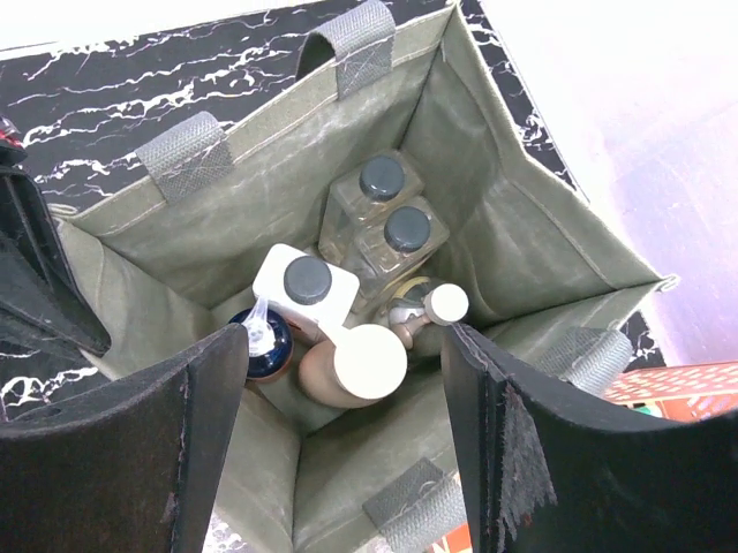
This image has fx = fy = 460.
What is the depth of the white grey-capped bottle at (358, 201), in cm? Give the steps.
Actual span ≈ 4.8 cm
Edges: (339, 179), (377, 222)
Span in pixels = √((377 − 339)² + (222 − 179)²) = 57 px
Depth = focal length × actual span ÷ span in pixels = 460 × 4.8 ÷ 57 = 38.7 cm
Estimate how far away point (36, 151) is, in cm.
49.8
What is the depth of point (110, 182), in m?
0.503
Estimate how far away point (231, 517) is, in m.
0.183
